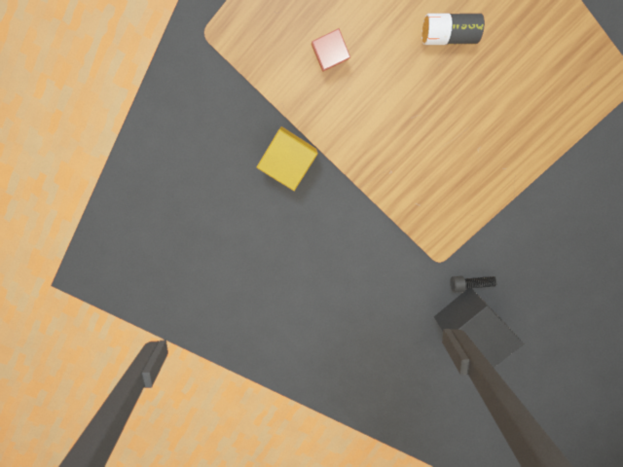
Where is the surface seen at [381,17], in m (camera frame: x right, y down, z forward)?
(0.066, -0.206, 0.400)

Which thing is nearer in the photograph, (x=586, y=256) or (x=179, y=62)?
(x=179, y=62)

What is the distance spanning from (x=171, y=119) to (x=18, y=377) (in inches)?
47.50

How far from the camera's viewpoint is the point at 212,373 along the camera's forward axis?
124.4cm

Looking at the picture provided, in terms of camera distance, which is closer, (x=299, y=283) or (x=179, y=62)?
(x=179, y=62)

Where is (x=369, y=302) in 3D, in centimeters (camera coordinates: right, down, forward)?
(6.8, 8.1, 49.5)

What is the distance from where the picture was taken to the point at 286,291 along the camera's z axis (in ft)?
1.604

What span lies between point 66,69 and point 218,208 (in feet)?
2.585

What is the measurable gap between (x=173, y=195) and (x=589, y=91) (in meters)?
0.440

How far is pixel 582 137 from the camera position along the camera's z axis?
44.2cm

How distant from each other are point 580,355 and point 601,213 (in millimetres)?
184

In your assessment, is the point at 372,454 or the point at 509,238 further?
the point at 372,454

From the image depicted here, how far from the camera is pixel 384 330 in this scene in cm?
50.7

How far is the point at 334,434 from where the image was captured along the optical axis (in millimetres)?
1323

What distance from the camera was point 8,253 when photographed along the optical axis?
1116 millimetres

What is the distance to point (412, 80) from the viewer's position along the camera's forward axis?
0.418 metres

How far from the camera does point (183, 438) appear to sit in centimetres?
131.5
